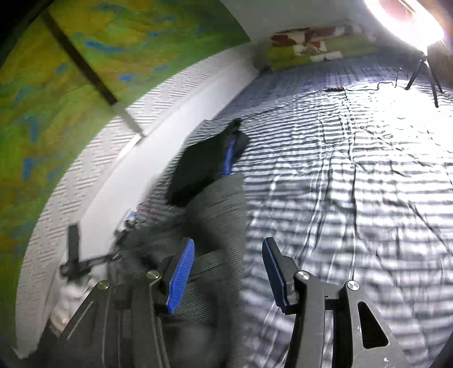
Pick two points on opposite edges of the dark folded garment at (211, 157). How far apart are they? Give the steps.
Physical size ≈ 27.9 cm
Endpoints: (166, 191), (245, 134)
Size in the image = sqrt((245 - 166)^2 + (191 - 134)^2) = 97 px
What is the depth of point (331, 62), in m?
0.69
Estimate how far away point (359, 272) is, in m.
0.15
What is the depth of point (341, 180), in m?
0.25
